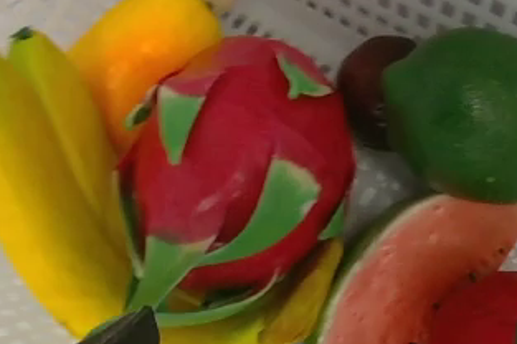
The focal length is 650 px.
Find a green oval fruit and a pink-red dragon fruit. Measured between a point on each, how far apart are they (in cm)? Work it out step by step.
Green oval fruit: at (478, 108), depth ≈ 23.9 cm
Pink-red dragon fruit: at (238, 166), depth ≈ 23.3 cm
Difference in the image plane ≈ 9.0 cm
Depth difference = 23.9 − 23.3 = 0.6 cm
Straight-line distance = √(difference in the image plane² + depth difference²) = √(9.0² + 0.6²) = 9.0 cm
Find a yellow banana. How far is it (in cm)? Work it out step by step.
Position in the image: (48, 70)
Edge pixels: (23, 28), (120, 205)
Apparent size = √((120 − 23)² + (205 − 28)²) = 202 px
Actual size ≈ 7.7 cm
Distance = focal length × actual size / apparent size = 650 × 7.7 / 202 = 24.8 cm
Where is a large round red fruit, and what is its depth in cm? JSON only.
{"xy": [478, 320], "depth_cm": 25.2}
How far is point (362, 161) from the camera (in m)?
0.336
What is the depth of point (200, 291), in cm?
24.9
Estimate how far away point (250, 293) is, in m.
0.251
